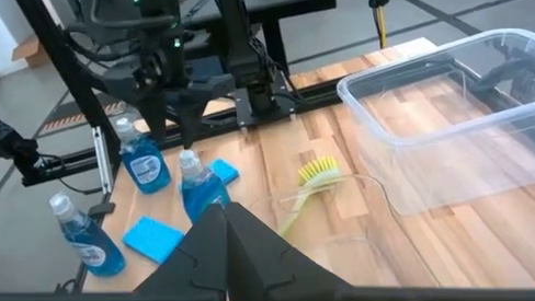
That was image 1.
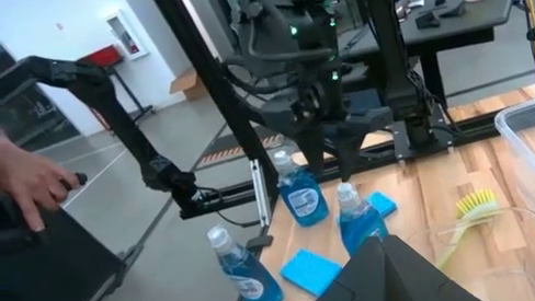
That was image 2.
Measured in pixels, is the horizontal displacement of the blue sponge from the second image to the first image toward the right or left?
left
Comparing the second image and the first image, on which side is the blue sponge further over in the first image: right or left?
left
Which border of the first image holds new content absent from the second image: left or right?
right
